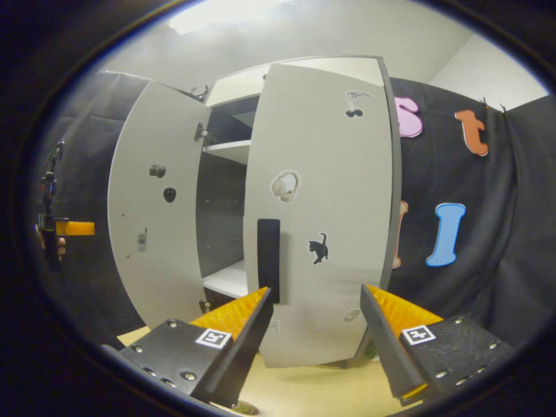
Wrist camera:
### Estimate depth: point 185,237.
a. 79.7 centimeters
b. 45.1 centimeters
b

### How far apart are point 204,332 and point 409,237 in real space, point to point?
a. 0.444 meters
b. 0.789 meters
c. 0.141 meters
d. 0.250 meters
b

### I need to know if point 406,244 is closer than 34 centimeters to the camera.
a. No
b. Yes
a

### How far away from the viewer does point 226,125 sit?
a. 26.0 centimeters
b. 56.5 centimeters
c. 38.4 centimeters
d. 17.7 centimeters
b

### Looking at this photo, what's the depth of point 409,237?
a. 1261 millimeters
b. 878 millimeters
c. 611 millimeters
c

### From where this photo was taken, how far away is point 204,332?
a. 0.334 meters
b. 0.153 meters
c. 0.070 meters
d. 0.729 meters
c

